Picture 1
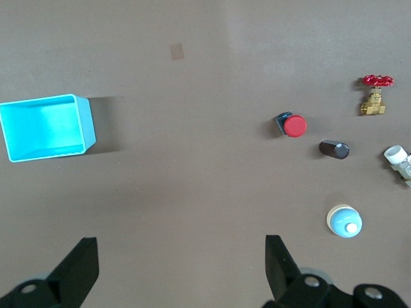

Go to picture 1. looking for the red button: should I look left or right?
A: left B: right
B
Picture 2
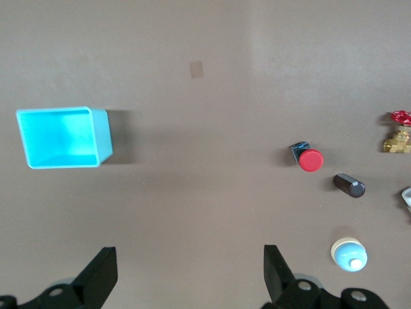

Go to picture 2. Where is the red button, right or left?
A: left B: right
B
